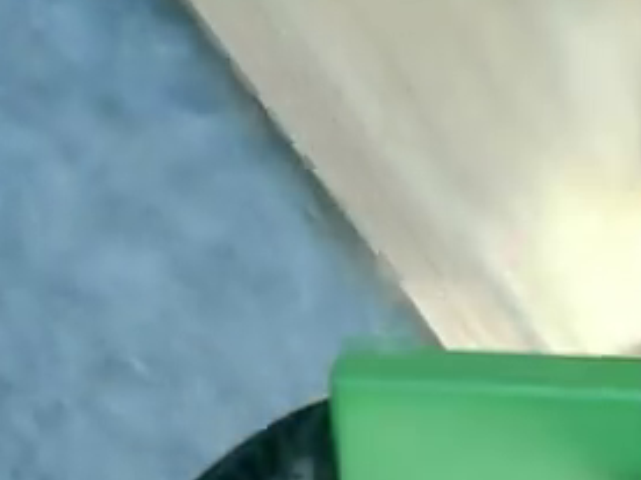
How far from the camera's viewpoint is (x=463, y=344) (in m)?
0.166

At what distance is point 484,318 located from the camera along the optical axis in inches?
6.50

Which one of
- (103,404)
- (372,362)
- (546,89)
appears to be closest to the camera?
(372,362)

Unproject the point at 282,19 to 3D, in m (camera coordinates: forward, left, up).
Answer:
(0.156, 0.005, 0.032)

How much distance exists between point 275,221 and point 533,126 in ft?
0.139

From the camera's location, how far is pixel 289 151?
16.1 cm

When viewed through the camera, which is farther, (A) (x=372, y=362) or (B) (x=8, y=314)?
(B) (x=8, y=314)

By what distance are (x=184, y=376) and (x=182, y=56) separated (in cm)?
5.1

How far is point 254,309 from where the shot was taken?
0.169m

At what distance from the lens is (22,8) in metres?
0.159

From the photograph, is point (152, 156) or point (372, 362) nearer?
point (372, 362)

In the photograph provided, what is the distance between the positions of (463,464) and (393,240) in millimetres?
58

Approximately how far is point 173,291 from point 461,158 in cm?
5.0

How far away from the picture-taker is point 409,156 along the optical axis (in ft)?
0.519

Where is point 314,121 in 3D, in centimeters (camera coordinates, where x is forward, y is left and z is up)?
(15.9, 0.1, 1.8)

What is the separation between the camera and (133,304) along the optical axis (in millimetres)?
171

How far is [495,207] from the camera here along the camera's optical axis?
0.525 ft

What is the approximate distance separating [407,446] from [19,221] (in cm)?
8.3

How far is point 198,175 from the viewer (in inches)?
6.45

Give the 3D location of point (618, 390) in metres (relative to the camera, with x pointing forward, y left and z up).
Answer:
(0.105, -0.031, -0.016)

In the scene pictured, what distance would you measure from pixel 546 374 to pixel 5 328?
9.8 cm

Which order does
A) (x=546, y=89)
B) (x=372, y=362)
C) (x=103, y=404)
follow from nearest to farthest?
(x=372, y=362) < (x=546, y=89) < (x=103, y=404)
